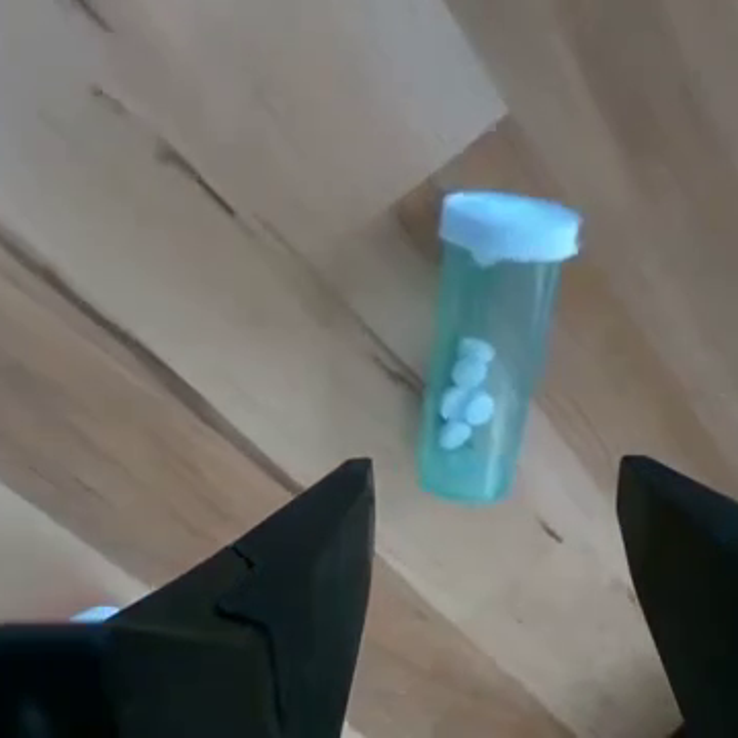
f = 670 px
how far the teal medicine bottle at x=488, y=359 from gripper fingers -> Estimated at 44 millimetres.
